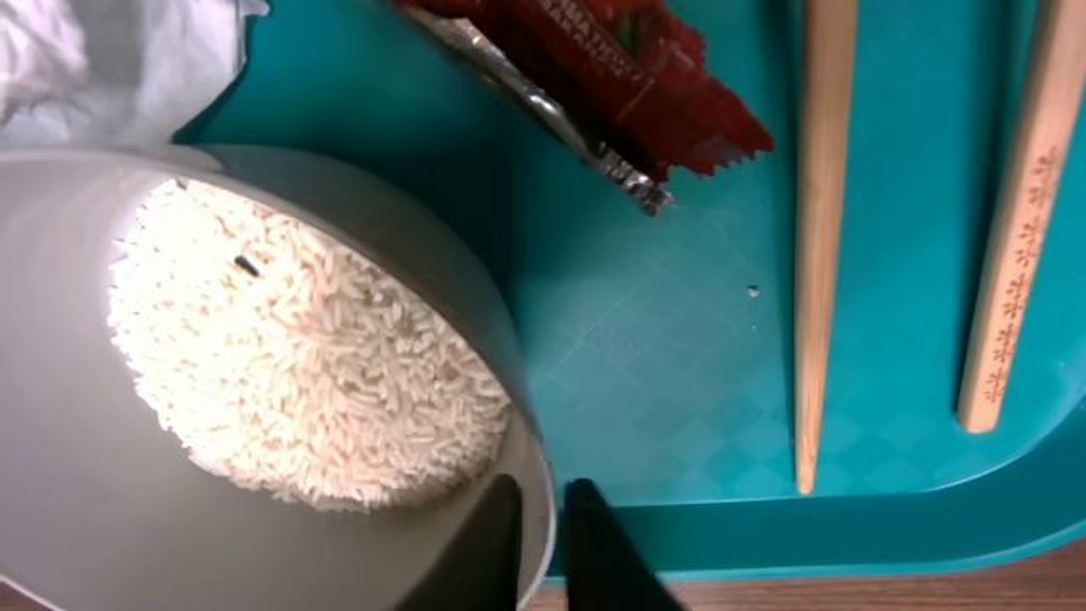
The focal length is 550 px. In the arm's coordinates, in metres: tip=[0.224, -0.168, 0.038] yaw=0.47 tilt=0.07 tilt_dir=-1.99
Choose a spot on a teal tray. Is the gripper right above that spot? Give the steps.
Teal tray: pixel (657, 345)
Where the gripper would land: (552, 357)
Offset right in the picture: about 0.025 m
Offset up in the picture: about 0.005 m
Picture right, in the arm's axes = (cos(yaw), sin(yaw)) = (cos(0.47), sin(0.47)) = (0.892, 0.453)
Picture up, in the arm's axes = (-sin(yaw), cos(yaw)) = (-0.453, 0.892)
Move = offset right * picture right + offset up * picture up = 0.025 * (0.892, 0.453) + 0.005 * (-0.453, 0.892) = (0.020, 0.016) m
Goal = tip + move = (0.224, -0.168) + (0.020, 0.016) = (0.244, -0.152) m
Distance to move = sqrt(0.020^2 + 0.016^2) = 0.026 m
Lined up (within 0.02 m)? 0.026 >= 0.02, so no
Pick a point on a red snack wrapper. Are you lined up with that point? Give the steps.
Red snack wrapper: pixel (613, 56)
Where the gripper would land: (552, 357)
Offset right in the picture: about 0.008 m
Offset up in the picture: about 0.070 m
Picture right, in the arm's axes = (cos(yaw), sin(yaw)) = (cos(0.47), sin(0.47)) = (0.892, 0.453)
Picture up, in the arm's axes = (-sin(yaw), cos(yaw)) = (-0.453, 0.892)
Move = offset right * picture right + offset up * picture up = 0.008 * (0.892, 0.453) + 0.070 * (-0.453, 0.892) = (-0.025, 0.066) m
Goal = tip + move = (0.224, -0.168) + (-0.025, 0.066) = (0.199, -0.102) m
Distance to move = sqrt((-0.025)^2 + 0.066^2) = 0.071 m
Lined up (within 0.02 m)? 0.071 >= 0.02, so no
